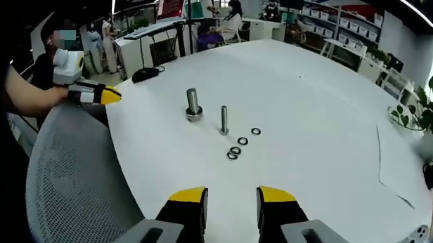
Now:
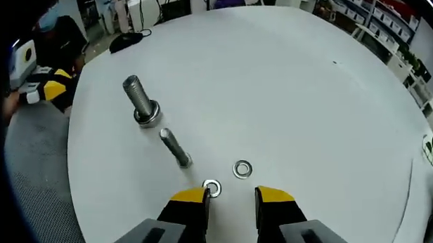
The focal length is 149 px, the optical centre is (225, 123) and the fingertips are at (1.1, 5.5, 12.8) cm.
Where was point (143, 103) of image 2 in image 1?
[194, 104]
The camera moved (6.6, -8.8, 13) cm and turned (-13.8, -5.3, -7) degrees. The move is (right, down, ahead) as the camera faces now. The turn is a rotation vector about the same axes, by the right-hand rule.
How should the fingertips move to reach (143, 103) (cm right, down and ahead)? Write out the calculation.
In image 1: (194, 104)
Lens distortion: too large to triangulate
Depth ≈ 14.6 cm
Right of the camera ≈ -9.1 cm
Down from the camera ≈ -2.2 cm
Offset = (right, down, depth) - fingertips = (-9.1, -2.2, 14.6) - (1.1, 5.5, 12.8) = (-10.2, -7.7, 1.8) cm
If I closed now, would that point be between the fingertips? no
